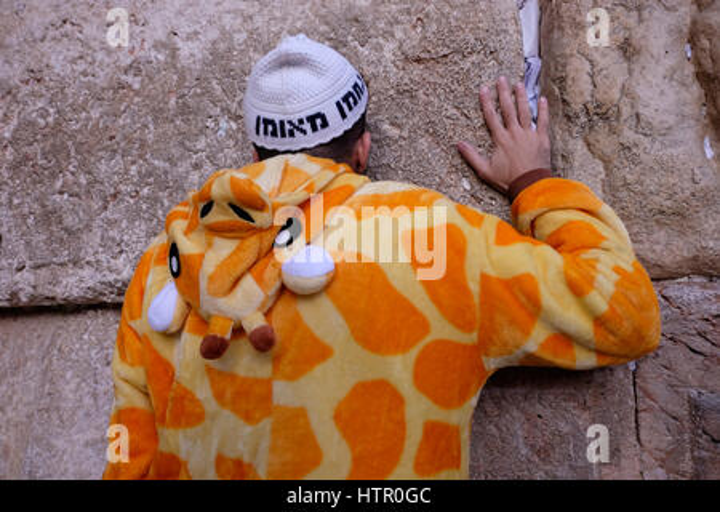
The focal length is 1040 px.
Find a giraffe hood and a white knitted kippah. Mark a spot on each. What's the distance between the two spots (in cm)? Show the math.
Giraffe hood: pixel (242, 248), depth ≈ 145.2 cm
White knitted kippah: pixel (301, 96), depth ≈ 158.0 cm
Difference in the image plane ≈ 24.4 cm
Depth difference = 158.0 - 145.2 = 12.8 cm
Distance = sqrt(difference in the image plane^2 + depth difference^2) = sqrt(24.4^2 + 12.8^2) = 27.6 cm
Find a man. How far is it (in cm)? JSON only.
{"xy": [364, 314], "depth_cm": 148.5}
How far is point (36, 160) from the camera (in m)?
2.02
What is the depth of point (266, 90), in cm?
159.6
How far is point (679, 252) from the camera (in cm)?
174.4
